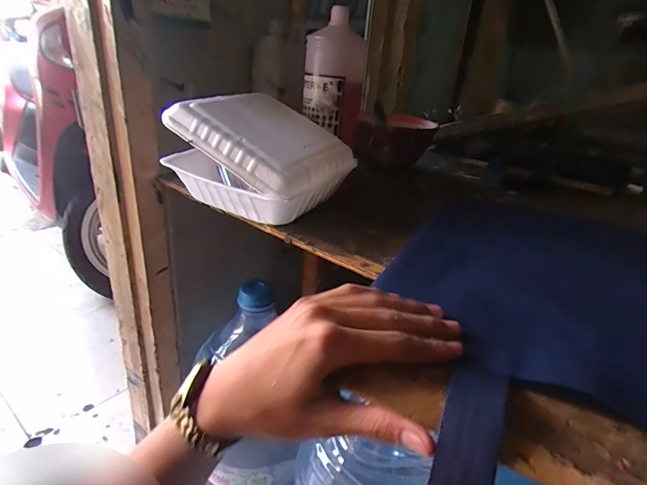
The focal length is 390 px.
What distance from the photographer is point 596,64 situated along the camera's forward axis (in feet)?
5.347

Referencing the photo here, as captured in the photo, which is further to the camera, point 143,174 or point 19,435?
point 19,435

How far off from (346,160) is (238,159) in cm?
14.7

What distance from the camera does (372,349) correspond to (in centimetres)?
23.3

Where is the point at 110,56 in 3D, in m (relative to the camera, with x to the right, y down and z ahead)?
(-0.273, -0.240, 0.503)

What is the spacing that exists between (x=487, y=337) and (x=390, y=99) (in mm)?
942

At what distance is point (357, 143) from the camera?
0.688 metres

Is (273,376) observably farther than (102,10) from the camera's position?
No

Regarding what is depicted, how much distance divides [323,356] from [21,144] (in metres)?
2.169

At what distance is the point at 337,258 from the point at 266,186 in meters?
0.100

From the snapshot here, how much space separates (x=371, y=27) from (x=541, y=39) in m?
1.067

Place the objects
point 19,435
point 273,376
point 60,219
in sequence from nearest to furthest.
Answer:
1. point 273,376
2. point 19,435
3. point 60,219

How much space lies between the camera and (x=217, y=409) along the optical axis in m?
0.250

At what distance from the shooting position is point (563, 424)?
21.6 centimetres

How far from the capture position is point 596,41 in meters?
1.588

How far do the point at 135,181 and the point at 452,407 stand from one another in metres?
0.515

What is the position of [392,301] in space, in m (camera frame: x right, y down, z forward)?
(0.049, 0.042, 0.277)

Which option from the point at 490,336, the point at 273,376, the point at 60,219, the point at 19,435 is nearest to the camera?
the point at 273,376

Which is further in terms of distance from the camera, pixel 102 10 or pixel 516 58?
pixel 516 58

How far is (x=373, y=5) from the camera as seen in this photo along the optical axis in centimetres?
101.9

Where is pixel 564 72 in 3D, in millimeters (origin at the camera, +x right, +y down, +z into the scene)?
(1043, -737, 1693)

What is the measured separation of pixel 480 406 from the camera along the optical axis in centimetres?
20.9

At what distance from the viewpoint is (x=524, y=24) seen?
1.665 meters
